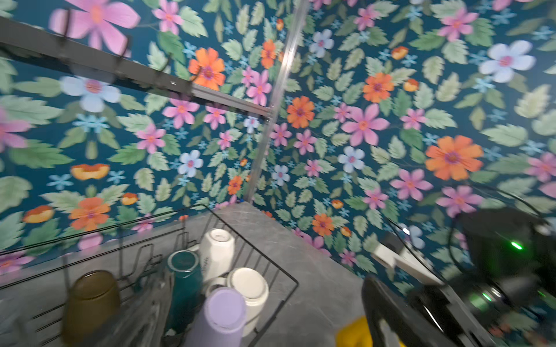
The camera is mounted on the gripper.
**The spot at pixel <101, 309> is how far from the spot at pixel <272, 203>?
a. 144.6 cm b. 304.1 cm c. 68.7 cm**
c.

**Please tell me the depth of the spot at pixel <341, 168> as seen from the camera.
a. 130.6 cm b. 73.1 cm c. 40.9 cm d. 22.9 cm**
b.

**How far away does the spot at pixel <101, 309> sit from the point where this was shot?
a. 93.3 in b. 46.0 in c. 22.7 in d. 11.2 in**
d.

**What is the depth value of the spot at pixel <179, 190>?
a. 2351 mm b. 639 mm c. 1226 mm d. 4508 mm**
b.

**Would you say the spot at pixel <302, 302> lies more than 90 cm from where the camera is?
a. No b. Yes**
a.

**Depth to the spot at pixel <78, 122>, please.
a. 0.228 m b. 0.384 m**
b.

